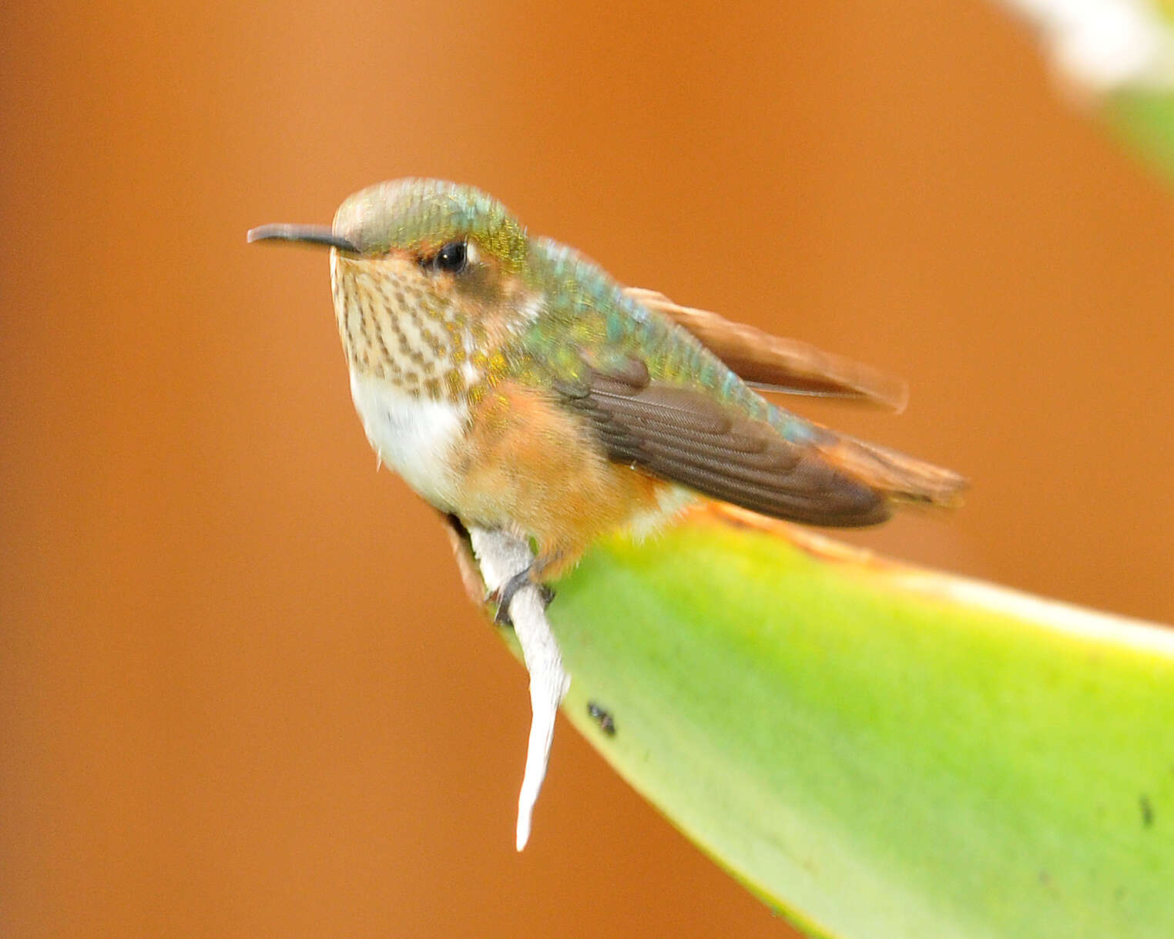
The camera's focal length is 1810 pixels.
1. Give me a length estimate for the hummingbird located at 577,384. Answer in cm.
7.1
2. what depth is the hummingbird located at 577,384 at
Answer in cm.
17.4
